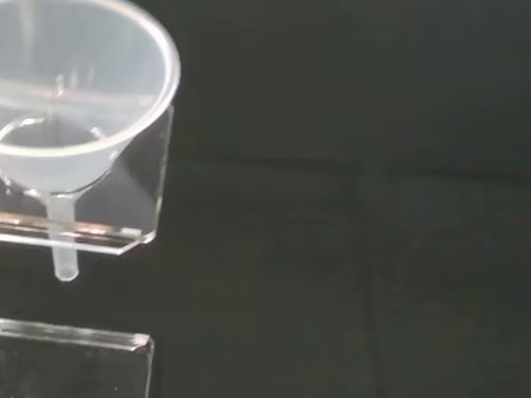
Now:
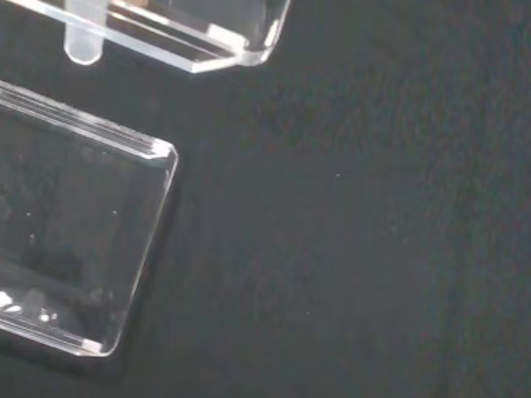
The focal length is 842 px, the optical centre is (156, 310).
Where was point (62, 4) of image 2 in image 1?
[48, 237]
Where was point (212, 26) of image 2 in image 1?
[123, 228]
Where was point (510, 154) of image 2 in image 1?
[394, 291]
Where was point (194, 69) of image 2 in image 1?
[119, 252]
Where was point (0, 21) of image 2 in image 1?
[14, 284]
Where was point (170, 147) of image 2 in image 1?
[147, 337]
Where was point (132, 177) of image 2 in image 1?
[124, 363]
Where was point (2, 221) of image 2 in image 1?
out of view
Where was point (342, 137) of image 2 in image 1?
[268, 306]
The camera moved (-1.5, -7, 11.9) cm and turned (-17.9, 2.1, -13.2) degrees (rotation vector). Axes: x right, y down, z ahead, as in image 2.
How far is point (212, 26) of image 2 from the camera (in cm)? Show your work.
Match in image 1: (123, 228)
Lens distortion: small
Corrected for the turn = (123, 228) rotated by (17.9, -2.1, 13.2) degrees = (141, -63)
Disparity in y = -63 - 26 = -89 px
Pixels from centre = -63 - 310 = -373 px
Depth = (focal length * move down - pixels from centre * move ahead) / disparity = (842 * (-7) - (-373) * 11.9) / (-89) = (-5894 - (-4438.7)) / (-89) = -1455.3 / (-89) = 16.4 cm
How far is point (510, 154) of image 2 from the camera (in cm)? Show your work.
Match in image 1: (394, 291)
Lens distortion: small
Corrected for the turn = (394, 291) rotated by (17.9, -2.1, 13.2) degrees = (400, 76)
Disparity in x = 400 - 510 = -110 px
Pixels from centre = 400 - 156 = 244 px
Depth = (focal length * move right - pixels from centre * move ahead) / disparity = (842 * (-1.5) - 244 * 11.9) / (-110) = (-1263 - 2903.6) / (-110) = -4166.6 / (-110) = 37.9 cm
